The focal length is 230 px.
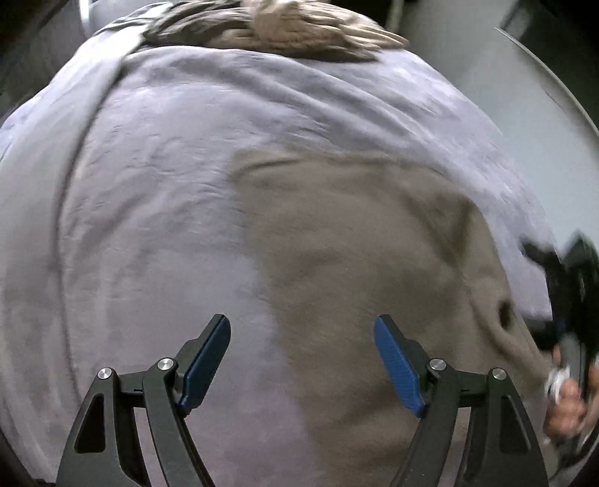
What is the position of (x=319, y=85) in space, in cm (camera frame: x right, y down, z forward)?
(2.4, -21.4, 23.3)

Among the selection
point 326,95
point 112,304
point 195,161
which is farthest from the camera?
point 326,95

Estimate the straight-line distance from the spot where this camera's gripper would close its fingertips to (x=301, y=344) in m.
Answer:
0.036

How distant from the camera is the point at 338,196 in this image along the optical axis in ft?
0.658

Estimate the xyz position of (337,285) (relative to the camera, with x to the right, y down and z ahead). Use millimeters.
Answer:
(28, 22, 173)

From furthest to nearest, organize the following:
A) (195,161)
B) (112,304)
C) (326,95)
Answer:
(326,95) → (195,161) → (112,304)

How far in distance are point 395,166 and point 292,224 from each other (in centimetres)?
13.8

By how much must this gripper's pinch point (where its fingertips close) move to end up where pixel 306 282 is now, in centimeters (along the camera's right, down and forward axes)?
(0.5, -1.5, 4.1)

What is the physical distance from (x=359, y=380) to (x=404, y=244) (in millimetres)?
122

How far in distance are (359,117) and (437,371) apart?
0.264 meters

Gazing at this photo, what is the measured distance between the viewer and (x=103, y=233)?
0.165m

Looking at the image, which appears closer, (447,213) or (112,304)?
(112,304)

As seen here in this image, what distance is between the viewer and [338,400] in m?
0.140

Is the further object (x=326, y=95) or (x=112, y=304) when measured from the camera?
(x=326, y=95)

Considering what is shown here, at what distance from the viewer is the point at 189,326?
155mm

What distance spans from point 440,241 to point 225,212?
20.5 centimetres

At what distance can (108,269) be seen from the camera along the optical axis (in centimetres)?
15.9

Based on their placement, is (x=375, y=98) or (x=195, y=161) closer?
(x=195, y=161)

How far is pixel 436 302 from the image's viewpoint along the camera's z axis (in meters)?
0.178

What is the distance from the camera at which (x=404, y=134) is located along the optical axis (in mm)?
233

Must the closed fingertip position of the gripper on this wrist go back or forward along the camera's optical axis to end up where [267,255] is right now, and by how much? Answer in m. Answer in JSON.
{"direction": "forward", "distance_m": 0.046}

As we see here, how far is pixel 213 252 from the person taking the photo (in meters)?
0.176

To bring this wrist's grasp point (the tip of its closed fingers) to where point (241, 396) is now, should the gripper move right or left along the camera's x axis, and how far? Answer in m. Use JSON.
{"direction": "left", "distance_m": 0.040}

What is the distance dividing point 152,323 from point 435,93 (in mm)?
525

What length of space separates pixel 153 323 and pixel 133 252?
0.219 ft

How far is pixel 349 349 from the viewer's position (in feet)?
0.512

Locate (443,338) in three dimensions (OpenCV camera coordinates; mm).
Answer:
(126, 73, 166)
